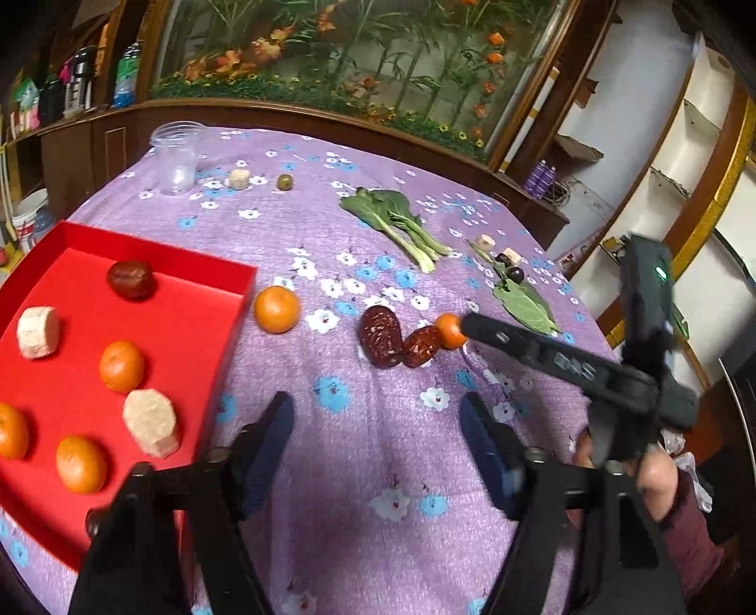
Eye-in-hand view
Suppose a depth sensor read the white chunk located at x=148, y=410 as exactly as far away as the green olive-like fruit located at x=284, y=182, and the reading for the green olive-like fruit located at x=284, y=182 was accurate. Was the reading for the white chunk too low or too high?
too high
If something moved straight from the lens to each object at the same pace, which trip, to the white chunk or the wrinkled dark red date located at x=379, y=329, would be slower?
the wrinkled dark red date
Cutting a strip off one side of this photo to lose the wrinkled dark red date but keep the white chunk, which side should I cut, left or right?
right
Hit the white chunk sideways toward the farthest side edge of the frame. Which way is that, left or right?
right
Which of the green olive-like fruit located at x=284, y=182 or the white chunk has the larger y coordinate if y increases downward in the image?
the white chunk
